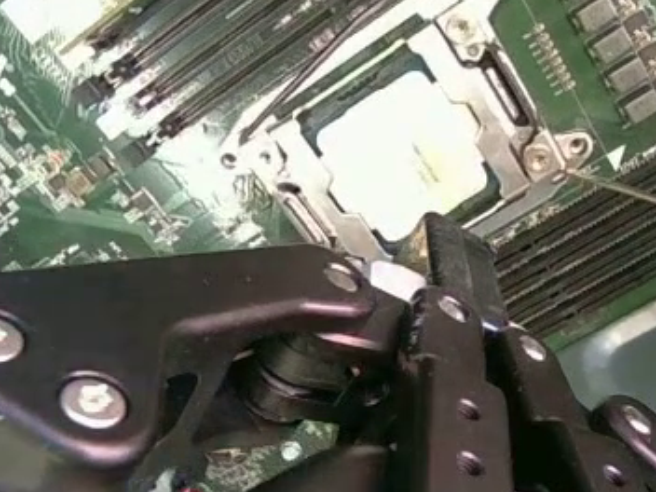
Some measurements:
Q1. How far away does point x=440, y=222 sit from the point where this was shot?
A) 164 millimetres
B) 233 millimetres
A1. A)

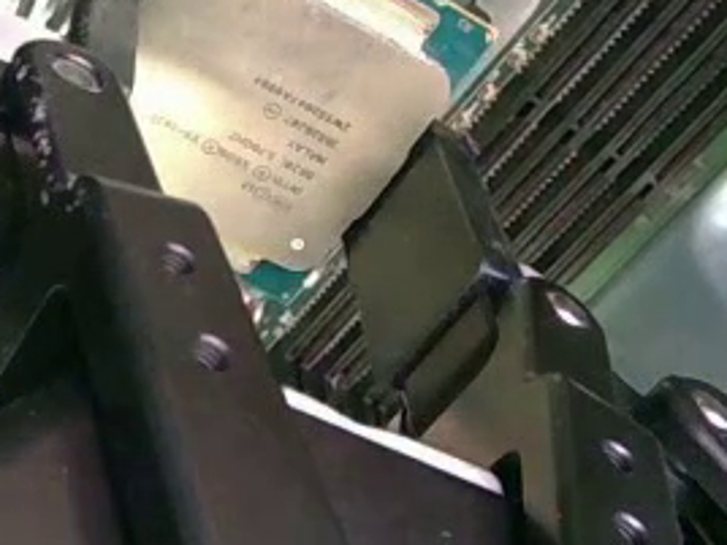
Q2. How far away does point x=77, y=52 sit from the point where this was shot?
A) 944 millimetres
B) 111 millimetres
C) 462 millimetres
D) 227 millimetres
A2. B)

